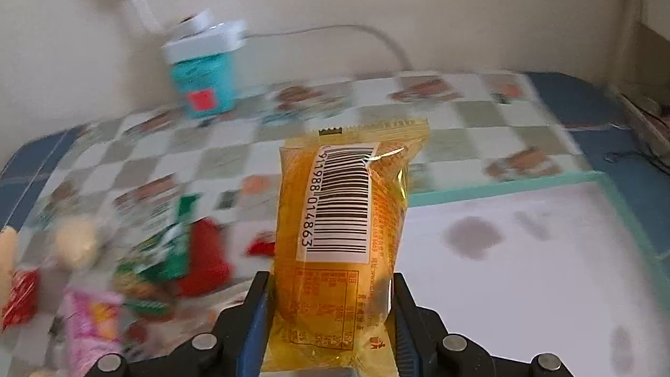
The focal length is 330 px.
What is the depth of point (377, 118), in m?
0.408
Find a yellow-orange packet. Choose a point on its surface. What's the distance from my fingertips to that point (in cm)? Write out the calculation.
Where the fingertips would meet: pixel (327, 284), depth ≈ 12.9 cm
Yellow-orange packet: pixel (344, 180), depth ≈ 11.7 cm
Forward = object depth - fingertip depth = 11.7 - 12.9 = -1.2 cm
Right of the fingertips ≈ 0.6 cm
Down from the fingertips ≈ -4.1 cm
Distance = sqrt(forward^2 + right^2 + down^2) = sqrt((-1.2)^2 + 0.6^2 + (-4.1)^2) = 4.3 cm
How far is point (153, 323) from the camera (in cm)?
24.1
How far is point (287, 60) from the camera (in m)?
0.478
